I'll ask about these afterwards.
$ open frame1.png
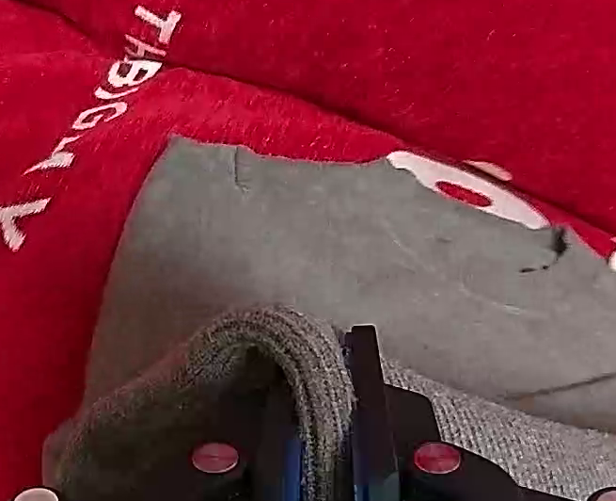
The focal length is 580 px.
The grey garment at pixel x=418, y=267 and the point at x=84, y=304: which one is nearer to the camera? point at x=84, y=304
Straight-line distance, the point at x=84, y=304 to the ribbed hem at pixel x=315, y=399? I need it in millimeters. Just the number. 187
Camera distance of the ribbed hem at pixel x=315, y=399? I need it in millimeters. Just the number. 93
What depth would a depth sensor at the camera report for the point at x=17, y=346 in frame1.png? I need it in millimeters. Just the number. 227
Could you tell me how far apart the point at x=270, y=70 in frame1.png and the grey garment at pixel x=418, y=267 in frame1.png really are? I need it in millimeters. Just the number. 156
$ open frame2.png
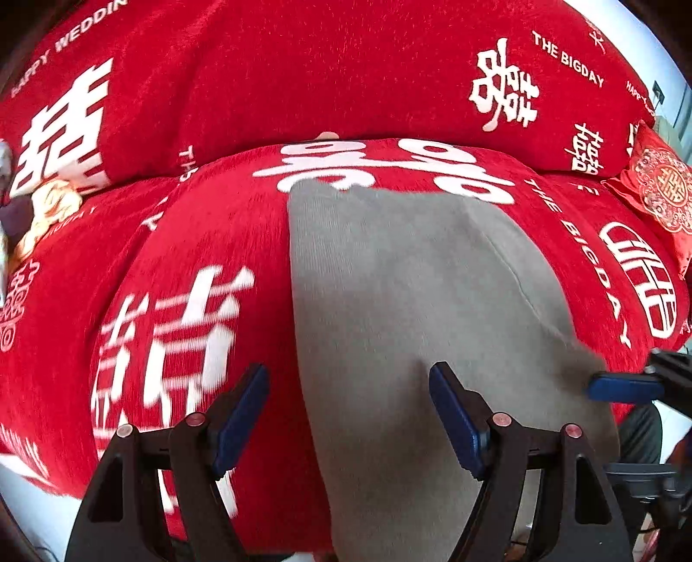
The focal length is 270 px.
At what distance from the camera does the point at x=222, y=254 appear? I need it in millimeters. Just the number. 230
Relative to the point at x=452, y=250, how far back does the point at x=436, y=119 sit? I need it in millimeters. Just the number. 192
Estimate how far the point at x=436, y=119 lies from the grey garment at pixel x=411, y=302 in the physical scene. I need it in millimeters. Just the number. 404
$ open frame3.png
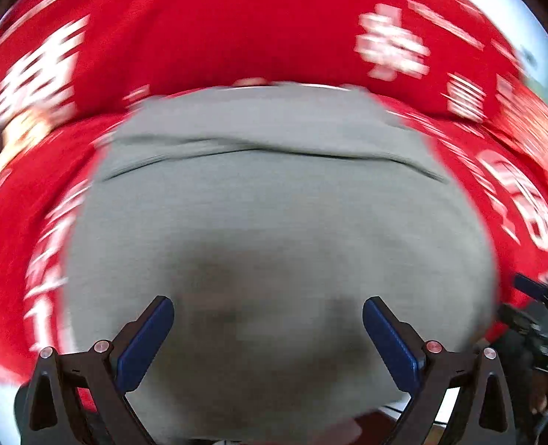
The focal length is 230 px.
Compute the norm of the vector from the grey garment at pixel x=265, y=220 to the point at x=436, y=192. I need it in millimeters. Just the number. 172
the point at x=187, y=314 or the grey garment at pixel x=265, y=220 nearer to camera point at x=187, y=314
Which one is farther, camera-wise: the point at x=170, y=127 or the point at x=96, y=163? point at x=170, y=127
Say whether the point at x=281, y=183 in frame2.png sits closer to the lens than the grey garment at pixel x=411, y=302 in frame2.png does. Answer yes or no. no
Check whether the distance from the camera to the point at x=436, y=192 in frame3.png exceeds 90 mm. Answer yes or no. yes
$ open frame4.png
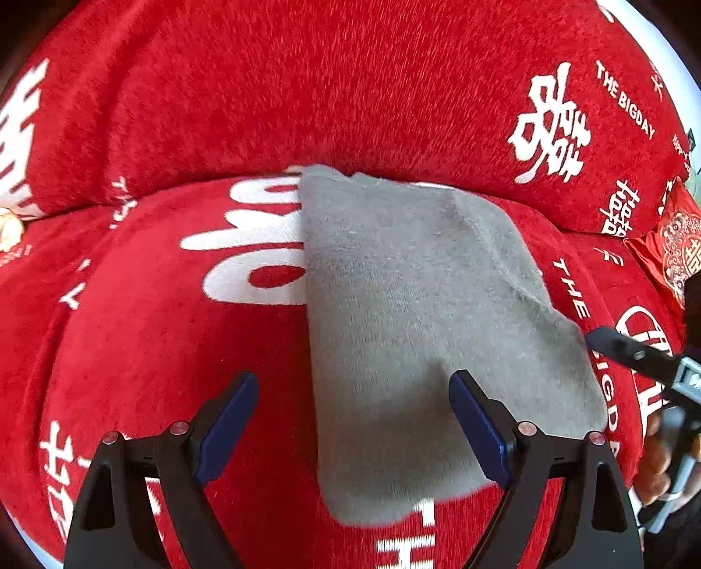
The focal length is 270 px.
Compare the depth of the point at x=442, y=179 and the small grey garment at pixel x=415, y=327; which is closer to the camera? small grey garment at pixel x=415, y=327
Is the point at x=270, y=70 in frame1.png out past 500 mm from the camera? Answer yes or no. no
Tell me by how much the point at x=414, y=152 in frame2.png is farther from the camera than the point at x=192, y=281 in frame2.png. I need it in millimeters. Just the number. 182
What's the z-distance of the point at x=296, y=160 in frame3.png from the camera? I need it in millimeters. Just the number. 188
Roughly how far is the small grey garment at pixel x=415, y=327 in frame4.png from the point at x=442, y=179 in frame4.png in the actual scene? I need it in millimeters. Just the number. 253
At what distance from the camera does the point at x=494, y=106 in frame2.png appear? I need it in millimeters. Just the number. 353
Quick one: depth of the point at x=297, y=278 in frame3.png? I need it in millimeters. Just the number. 123
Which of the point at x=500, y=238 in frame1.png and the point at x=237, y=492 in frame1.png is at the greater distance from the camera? point at x=500, y=238 in frame1.png
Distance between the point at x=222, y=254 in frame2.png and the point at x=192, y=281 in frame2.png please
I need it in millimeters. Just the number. 39
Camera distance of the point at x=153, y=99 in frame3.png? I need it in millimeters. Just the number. 333
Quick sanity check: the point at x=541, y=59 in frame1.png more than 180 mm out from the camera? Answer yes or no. yes
